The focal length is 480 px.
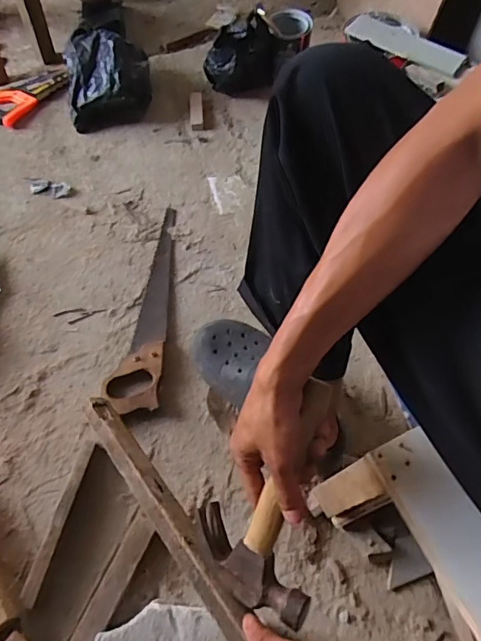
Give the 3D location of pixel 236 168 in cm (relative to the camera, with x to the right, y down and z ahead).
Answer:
(-0.9, -31.6, 98.0)

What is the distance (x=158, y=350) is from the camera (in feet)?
2.540

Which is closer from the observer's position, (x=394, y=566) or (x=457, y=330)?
(x=457, y=330)

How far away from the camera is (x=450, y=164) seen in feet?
1.092

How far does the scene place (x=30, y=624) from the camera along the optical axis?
632 mm

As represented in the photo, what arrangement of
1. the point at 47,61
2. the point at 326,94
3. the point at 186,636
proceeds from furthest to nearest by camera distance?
the point at 47,61 > the point at 186,636 > the point at 326,94

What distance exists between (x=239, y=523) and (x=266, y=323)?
288mm

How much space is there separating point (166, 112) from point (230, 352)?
0.636 m

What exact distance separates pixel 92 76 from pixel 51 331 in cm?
53.8

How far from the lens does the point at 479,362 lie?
0.413 m

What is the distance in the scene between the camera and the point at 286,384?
416 mm

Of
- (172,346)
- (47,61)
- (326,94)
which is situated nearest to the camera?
(326,94)

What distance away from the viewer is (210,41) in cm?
116.3

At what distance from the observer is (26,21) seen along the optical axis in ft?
3.642

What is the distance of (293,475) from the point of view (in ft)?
1.439

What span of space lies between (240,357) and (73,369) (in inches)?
11.03

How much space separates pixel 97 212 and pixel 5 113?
0.340m

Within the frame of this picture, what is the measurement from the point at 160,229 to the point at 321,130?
21.10 inches

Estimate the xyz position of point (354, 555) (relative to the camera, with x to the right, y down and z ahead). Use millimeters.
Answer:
(150, 311, 677)

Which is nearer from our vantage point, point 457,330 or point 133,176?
point 457,330

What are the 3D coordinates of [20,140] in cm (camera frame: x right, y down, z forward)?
(-47.7, -39.1, 100.0)

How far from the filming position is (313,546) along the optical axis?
0.678m
